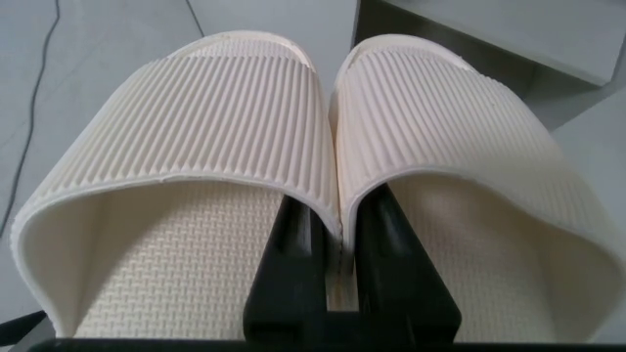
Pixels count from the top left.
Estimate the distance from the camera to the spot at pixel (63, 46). 86.4cm
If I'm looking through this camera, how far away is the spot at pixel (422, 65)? 13.6cm
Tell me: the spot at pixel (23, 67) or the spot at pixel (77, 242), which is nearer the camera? The spot at pixel (77, 242)
